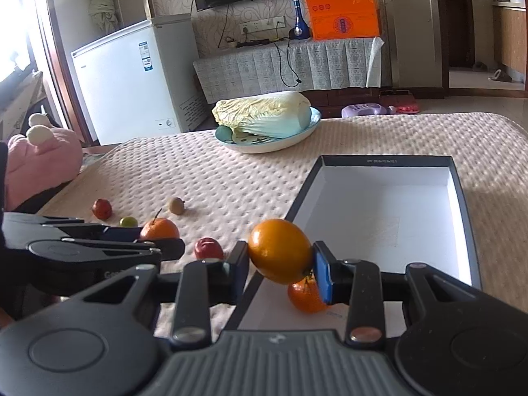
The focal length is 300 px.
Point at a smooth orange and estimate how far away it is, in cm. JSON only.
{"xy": [279, 248], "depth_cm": 13.0}
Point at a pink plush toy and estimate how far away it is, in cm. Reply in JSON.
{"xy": [45, 158], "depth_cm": 48.7}
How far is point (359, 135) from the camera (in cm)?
51.3
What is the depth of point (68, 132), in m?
0.582
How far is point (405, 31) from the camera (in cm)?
178.3
